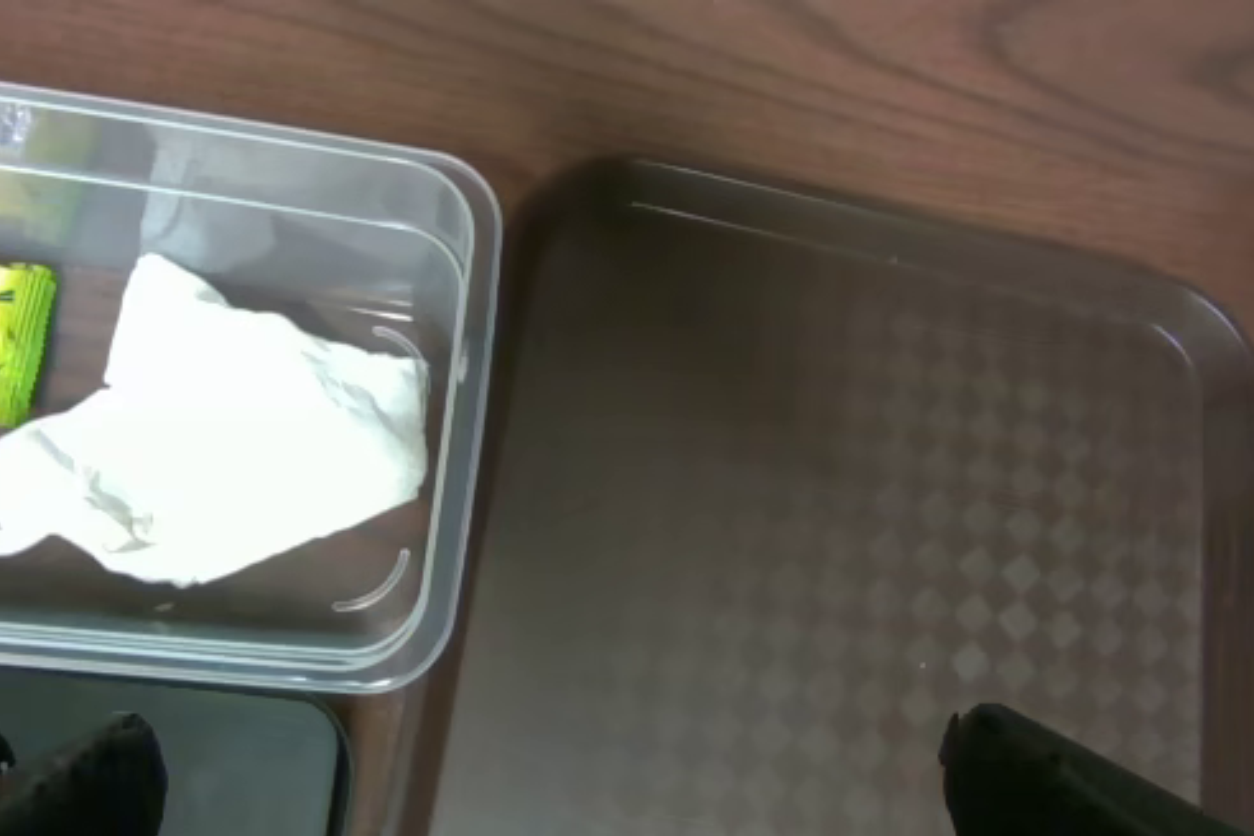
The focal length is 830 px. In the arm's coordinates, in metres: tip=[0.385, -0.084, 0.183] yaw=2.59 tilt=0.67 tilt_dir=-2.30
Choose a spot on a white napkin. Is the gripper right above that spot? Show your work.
White napkin: at (240, 447)
Spot straight below the gripper: (476, 673)
Error right in the picture: about -0.078 m
Error up in the picture: about 0.072 m
Picture right, in the arm's axes = (cos(yaw), sin(yaw)) = (cos(2.59), sin(2.59)) = (-0.852, 0.524)
Picture up, in the arm's axes = (-sin(yaw), cos(yaw)) = (-0.524, -0.852)
Move = error right * picture right + error up * picture up = -0.078 * (-0.852, 0.524) + 0.072 * (-0.524, -0.852) = (0.029, -0.102) m
Goal = tip + move = (0.385, -0.084) + (0.029, -0.102) = (0.414, -0.186) m
Length of the move = sqrt(0.029^2 + (-0.102)^2) = 0.106 m
Lined up (within 0.02 m)? 0.106 >= 0.02, so no
